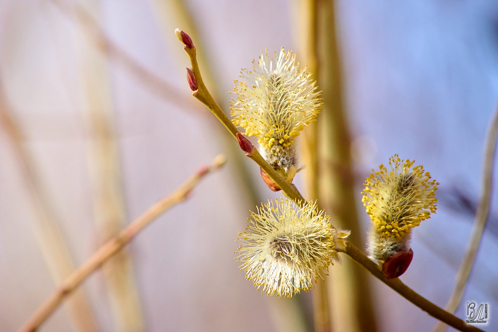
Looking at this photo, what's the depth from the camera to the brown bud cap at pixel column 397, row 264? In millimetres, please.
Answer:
108 mm.
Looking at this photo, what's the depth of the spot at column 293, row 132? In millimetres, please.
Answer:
117 mm.
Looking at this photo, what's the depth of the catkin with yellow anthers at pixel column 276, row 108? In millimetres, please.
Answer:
117 mm.
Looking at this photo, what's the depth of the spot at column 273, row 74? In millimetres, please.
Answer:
119 mm.
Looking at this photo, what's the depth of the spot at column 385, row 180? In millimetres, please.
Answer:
120 mm.
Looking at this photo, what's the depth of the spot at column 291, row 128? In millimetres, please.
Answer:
119 mm.
